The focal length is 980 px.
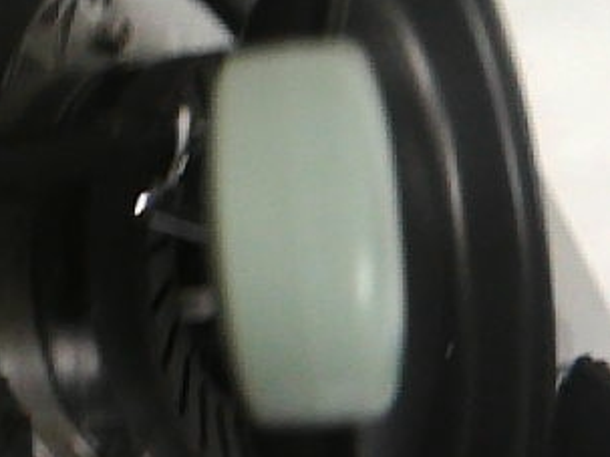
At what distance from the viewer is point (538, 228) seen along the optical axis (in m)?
0.293

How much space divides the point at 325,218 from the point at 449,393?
17.9 cm

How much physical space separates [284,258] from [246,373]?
1.4 centimetres

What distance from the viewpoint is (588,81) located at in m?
0.633

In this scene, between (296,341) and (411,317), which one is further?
(411,317)

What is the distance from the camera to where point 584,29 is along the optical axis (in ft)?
1.920

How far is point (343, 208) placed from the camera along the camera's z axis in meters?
0.105

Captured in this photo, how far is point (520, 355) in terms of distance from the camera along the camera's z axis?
0.284 metres

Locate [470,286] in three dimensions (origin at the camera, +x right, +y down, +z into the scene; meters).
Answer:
(0.048, 0.017, 0.286)

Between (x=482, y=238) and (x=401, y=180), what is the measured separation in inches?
1.46

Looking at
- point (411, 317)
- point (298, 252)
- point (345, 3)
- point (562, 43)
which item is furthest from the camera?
point (562, 43)

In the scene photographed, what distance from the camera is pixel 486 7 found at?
25.8 cm

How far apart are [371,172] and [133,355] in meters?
0.104

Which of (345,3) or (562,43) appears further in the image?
(562,43)

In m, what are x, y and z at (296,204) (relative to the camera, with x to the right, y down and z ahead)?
(-0.001, -0.003, 0.105)

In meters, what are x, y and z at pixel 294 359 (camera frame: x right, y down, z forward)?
(-0.001, 0.014, 0.108)

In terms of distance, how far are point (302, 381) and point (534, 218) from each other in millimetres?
196

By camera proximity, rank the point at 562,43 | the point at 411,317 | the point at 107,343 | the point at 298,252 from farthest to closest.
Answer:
the point at 562,43 > the point at 411,317 > the point at 107,343 > the point at 298,252

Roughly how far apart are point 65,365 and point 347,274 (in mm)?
111

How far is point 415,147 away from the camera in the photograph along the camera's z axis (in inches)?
10.60

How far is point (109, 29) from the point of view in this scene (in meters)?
0.216

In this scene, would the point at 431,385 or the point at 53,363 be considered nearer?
the point at 53,363

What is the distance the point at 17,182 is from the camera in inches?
5.85
